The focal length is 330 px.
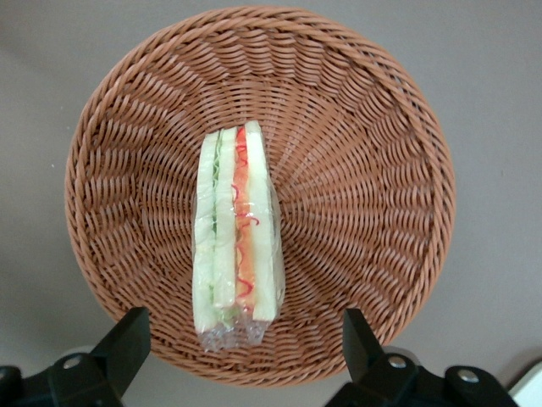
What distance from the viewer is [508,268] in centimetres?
30.5

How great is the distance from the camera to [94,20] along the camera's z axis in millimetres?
271

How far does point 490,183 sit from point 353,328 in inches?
9.40

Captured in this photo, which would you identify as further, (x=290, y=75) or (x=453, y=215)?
(x=290, y=75)

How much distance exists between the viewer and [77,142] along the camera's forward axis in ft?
0.788

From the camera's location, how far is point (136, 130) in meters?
0.264

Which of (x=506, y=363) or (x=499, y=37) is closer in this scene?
(x=499, y=37)

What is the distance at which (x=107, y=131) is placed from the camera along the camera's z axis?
0.246m

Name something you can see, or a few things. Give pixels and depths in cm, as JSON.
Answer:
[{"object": "sandwich", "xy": [235, 233], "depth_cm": 20.4}]

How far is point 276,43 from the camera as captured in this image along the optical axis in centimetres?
23.0

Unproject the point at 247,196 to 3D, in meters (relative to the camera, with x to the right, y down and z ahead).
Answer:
(-0.017, -0.008, 0.217)

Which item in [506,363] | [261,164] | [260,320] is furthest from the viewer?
[506,363]

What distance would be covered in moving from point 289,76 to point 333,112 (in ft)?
0.150

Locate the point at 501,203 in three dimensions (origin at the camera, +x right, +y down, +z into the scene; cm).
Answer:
(20.4, -0.4, 29.2)

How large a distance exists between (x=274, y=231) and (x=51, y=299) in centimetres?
26.3

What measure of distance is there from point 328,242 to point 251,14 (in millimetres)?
184

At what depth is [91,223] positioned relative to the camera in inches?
10.19

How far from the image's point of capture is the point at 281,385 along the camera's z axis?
0.274m
